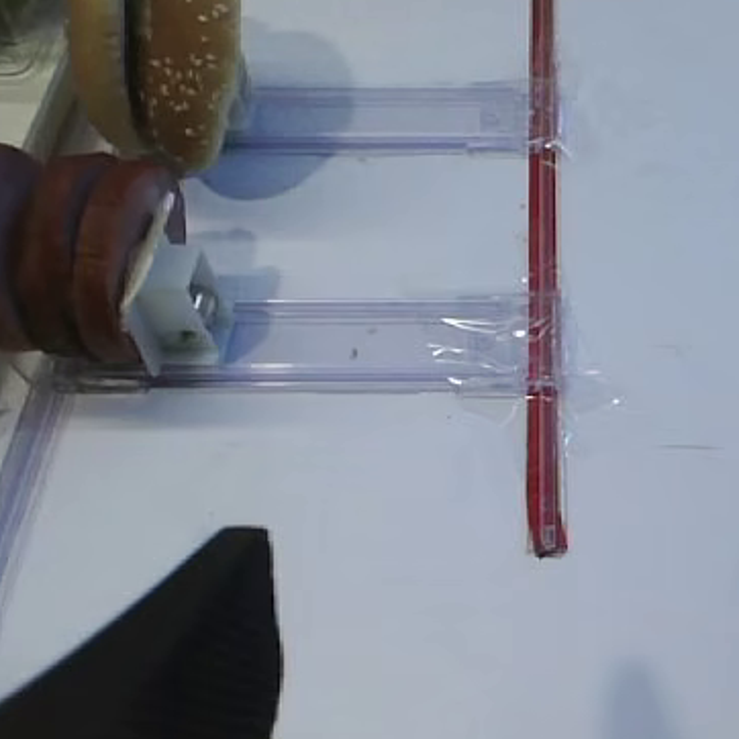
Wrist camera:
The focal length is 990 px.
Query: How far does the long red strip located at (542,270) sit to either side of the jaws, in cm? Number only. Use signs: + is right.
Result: +1.0
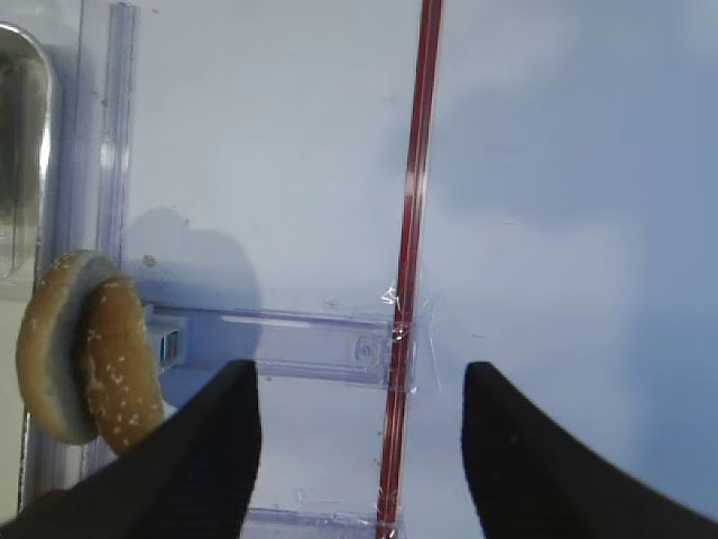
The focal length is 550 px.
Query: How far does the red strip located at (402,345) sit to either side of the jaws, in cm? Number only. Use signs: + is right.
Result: +2.4
